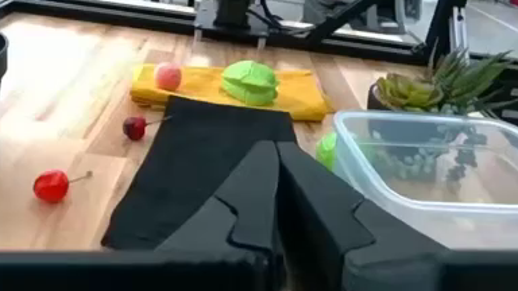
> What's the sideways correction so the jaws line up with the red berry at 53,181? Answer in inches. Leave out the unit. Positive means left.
6.0
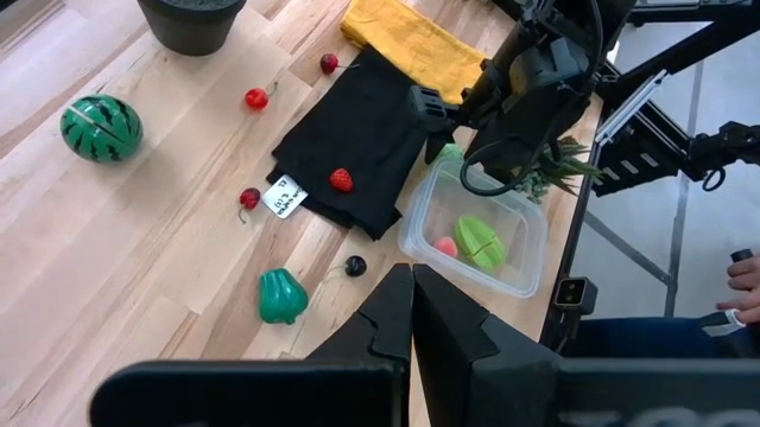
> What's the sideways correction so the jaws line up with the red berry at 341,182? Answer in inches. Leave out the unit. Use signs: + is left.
2.4
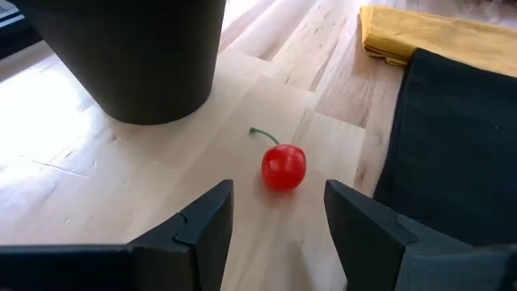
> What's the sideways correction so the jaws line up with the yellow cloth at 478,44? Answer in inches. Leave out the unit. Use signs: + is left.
-8.5
